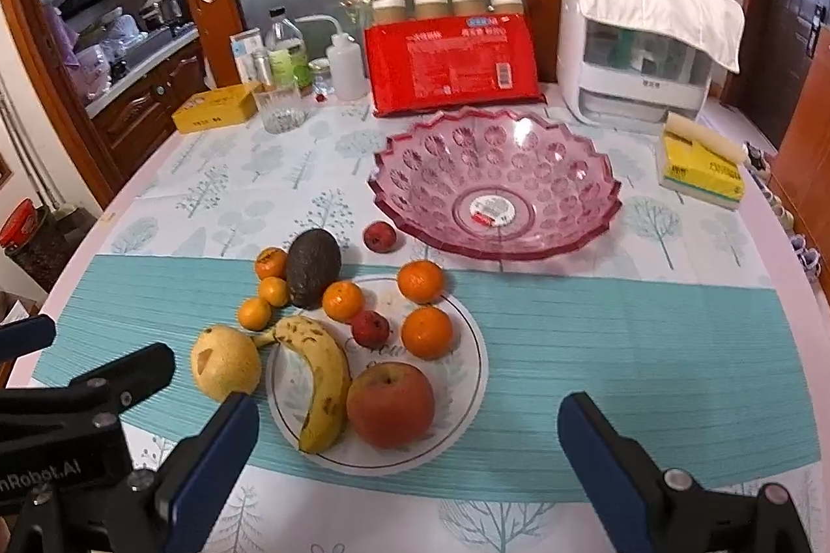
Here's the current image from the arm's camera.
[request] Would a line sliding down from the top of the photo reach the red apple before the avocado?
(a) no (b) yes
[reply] a
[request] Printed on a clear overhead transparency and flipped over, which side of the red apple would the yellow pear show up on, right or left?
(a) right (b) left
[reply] a
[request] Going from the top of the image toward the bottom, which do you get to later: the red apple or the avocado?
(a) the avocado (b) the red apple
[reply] b
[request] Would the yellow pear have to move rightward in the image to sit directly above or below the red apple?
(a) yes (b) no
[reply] a
